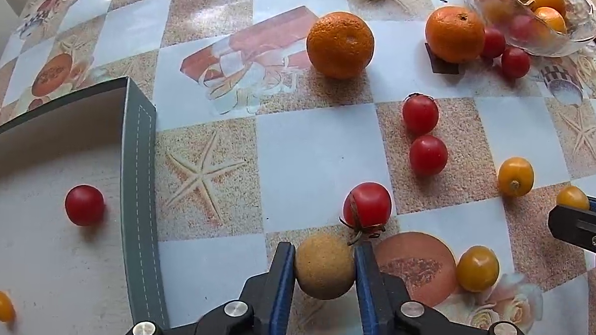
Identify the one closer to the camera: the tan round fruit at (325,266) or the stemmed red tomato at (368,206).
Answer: the tan round fruit
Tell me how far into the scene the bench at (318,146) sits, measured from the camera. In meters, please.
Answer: 0.16 meters
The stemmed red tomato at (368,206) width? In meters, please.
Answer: 0.02 meters
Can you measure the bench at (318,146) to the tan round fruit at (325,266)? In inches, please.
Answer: 3 inches
